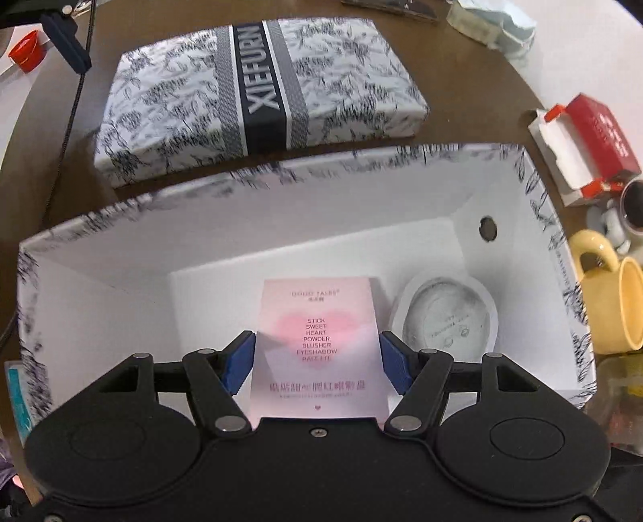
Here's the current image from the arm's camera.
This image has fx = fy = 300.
The surface at (300,21) vs the open patterned box at pixel (281,177), which is nearer the lens? Format: JSON
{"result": "open patterned box at pixel (281,177)"}
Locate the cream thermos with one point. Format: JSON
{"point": null}
depth of the round white container at pixel (446,317)
(Unit: inches) Format: JSON
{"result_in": 7.0}
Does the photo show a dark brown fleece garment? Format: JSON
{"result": false}
